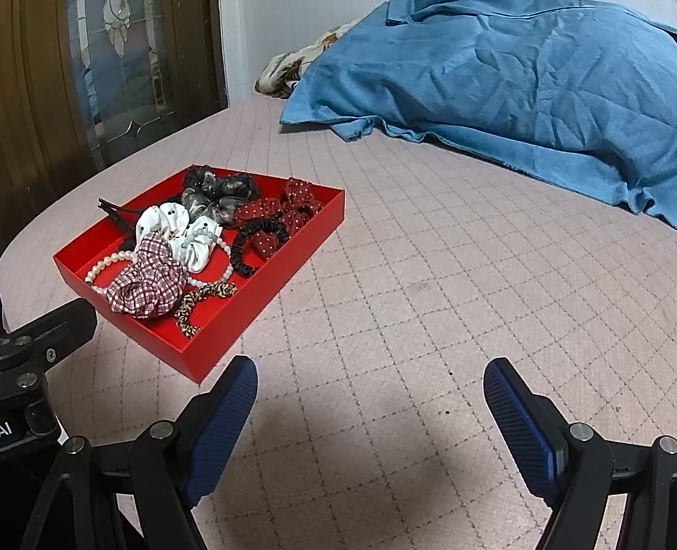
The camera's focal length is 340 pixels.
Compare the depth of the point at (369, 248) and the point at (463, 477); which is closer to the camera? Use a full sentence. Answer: Checking the point at (369, 248) against the point at (463, 477), the one with less depth is the point at (463, 477).
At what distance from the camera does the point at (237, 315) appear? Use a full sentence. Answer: From the lens, the point at (237, 315) is about 23.4 centimeters away.
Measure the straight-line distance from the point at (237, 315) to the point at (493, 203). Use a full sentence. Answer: The real-world distance between the point at (237, 315) and the point at (493, 203) is approximately 33.8 centimeters.
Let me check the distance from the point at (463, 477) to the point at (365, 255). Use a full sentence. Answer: The straight-line distance between the point at (463, 477) and the point at (365, 255) is 21.7 centimeters.
